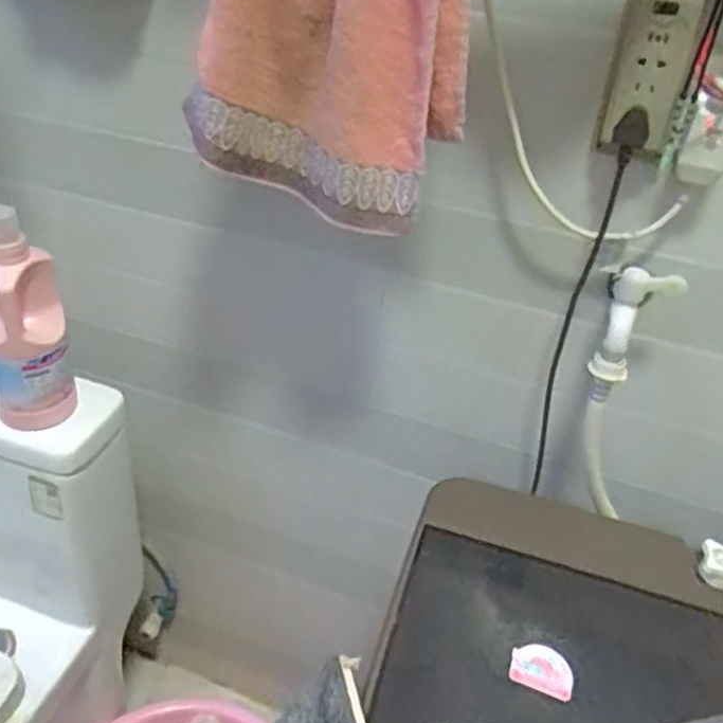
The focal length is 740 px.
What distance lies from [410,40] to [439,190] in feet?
0.79

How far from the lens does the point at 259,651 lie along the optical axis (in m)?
1.34

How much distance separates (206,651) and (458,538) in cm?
87.1

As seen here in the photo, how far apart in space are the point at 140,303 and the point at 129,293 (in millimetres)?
20

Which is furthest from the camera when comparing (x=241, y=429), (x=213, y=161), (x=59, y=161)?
(x=241, y=429)

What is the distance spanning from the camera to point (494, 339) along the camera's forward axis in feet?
2.95

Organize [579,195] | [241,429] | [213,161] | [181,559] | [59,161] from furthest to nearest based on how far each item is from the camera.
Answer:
[181,559]
[241,429]
[59,161]
[579,195]
[213,161]

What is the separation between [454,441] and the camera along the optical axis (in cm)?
99.5

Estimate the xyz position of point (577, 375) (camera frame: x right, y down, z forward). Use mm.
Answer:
(247, 15, 863)

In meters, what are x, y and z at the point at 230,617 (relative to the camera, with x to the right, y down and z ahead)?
(-0.240, 0.466, 1.358)

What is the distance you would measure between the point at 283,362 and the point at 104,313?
287 mm

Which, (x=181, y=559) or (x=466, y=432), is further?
(x=181, y=559)

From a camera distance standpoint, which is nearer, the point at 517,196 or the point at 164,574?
the point at 517,196

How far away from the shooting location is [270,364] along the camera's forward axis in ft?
3.32

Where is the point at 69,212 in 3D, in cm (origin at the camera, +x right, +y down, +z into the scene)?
(-40.1, -20.4, 98.0)

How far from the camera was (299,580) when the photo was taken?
4.132ft

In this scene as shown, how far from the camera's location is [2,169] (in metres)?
1.00

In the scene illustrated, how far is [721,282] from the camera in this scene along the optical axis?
2.510 ft

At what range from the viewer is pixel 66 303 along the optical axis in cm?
106.0

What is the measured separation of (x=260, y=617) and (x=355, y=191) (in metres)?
0.92

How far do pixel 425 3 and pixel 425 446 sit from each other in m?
0.60

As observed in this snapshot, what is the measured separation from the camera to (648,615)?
2.225 feet

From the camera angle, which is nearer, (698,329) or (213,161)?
(213,161)
